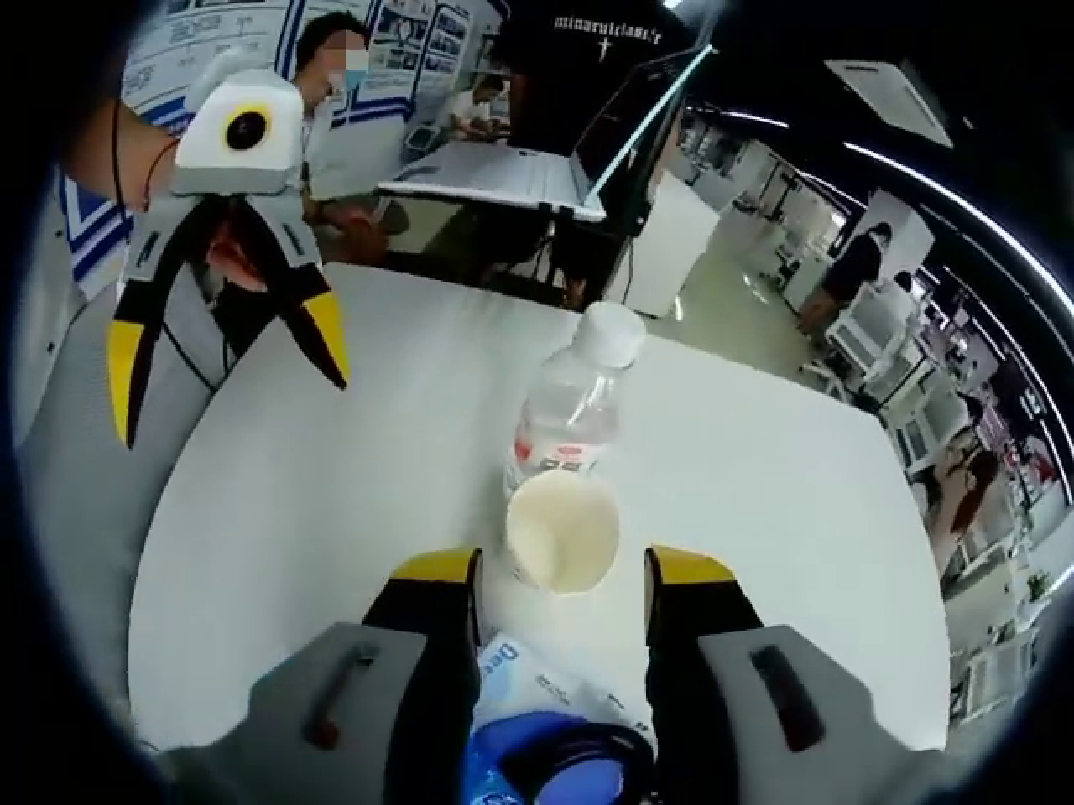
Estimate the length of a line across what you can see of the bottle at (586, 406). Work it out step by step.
True size: about 5.0 cm
Edges: (531, 390), (618, 416)
Size in pixels = sqrt((618 - 531)^2 + (416 - 390)^2) = 91 px
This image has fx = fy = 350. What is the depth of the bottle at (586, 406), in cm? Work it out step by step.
Depth = focal length * true size / size in pixels = 350 * 5.0 / 91 = 19.2 cm
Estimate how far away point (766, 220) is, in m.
3.95
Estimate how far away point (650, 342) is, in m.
0.48
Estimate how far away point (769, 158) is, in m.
3.43
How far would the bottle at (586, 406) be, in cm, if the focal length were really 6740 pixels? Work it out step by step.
Depth = focal length * true size / size in pixels = 6740 * 5.0 / 91 = 370.3 cm
